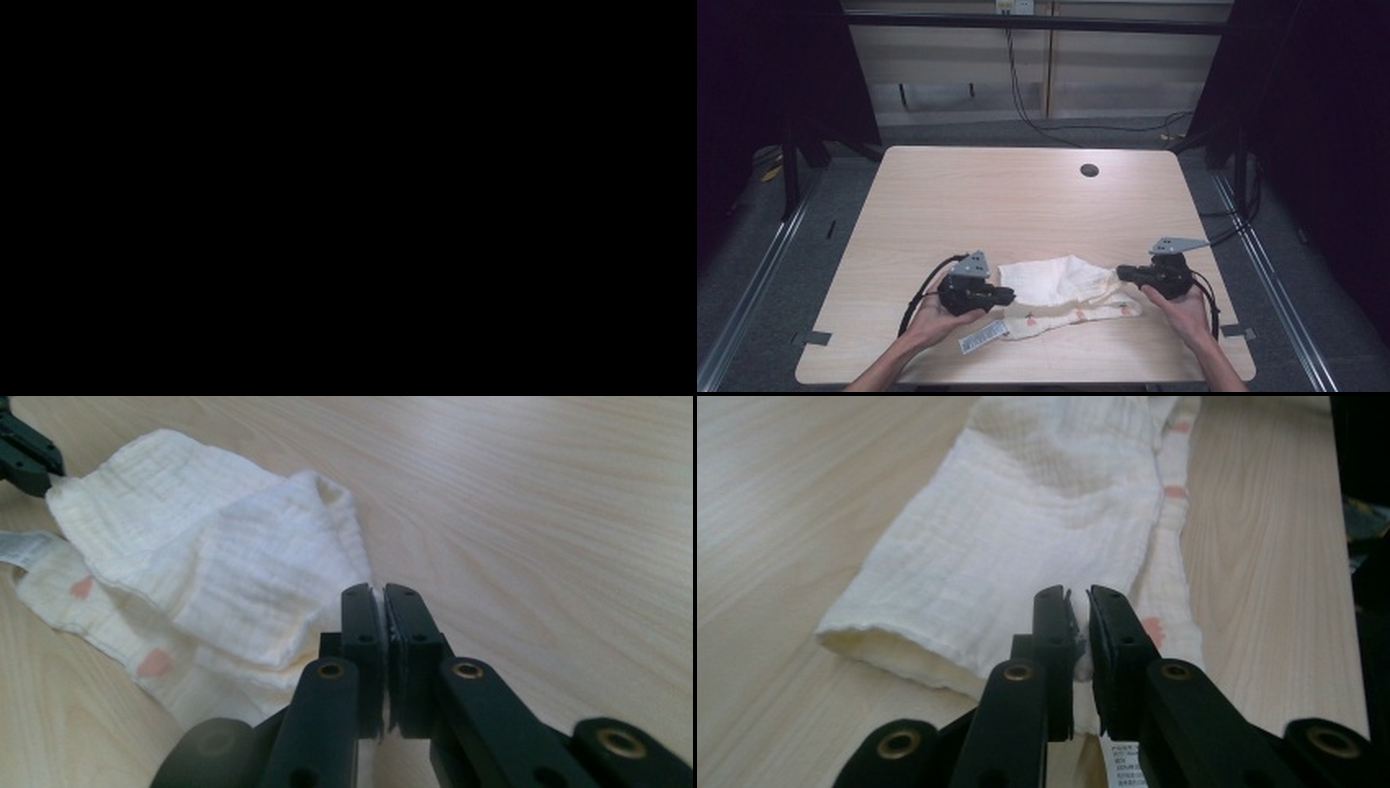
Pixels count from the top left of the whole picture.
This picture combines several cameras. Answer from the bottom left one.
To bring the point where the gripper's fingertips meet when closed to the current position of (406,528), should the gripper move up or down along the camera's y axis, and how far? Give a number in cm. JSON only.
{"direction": "up", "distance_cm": 4.0}

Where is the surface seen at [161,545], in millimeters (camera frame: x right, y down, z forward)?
(-106, -26, 203)

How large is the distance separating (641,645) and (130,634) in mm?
232

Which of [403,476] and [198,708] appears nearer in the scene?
[198,708]

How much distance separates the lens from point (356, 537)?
7.53 inches

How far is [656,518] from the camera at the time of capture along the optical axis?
0.558 feet

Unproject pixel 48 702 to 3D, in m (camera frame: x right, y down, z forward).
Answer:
(-0.143, 0.053, 0.169)

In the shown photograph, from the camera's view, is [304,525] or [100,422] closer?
[304,525]

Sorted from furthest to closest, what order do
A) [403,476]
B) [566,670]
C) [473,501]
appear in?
1. [403,476]
2. [473,501]
3. [566,670]

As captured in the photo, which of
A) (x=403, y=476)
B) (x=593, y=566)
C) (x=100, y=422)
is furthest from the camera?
(x=100, y=422)

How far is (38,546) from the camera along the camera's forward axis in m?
0.240

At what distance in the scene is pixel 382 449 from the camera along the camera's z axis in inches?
9.27

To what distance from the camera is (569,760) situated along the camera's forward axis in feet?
0.156

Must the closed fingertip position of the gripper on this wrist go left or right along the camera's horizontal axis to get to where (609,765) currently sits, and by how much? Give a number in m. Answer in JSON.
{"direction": "right", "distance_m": 0.028}

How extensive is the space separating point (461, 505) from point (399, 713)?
0.148 metres

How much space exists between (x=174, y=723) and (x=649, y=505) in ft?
0.809

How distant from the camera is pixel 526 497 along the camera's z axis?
0.191 metres

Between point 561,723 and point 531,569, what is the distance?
0.070 metres

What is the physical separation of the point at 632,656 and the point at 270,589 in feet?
0.489

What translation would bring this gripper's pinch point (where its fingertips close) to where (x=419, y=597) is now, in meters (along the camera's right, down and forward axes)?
(0.011, -0.005, -0.015)

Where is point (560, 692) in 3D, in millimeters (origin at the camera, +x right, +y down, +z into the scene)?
(81, 38, 133)

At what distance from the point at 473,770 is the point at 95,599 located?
220 millimetres

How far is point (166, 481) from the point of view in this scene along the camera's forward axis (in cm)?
23.3

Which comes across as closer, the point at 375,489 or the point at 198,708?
the point at 198,708

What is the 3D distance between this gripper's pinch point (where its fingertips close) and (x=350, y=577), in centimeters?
5.1

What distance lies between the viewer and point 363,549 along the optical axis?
0.616ft

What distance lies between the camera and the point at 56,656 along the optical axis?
184 millimetres
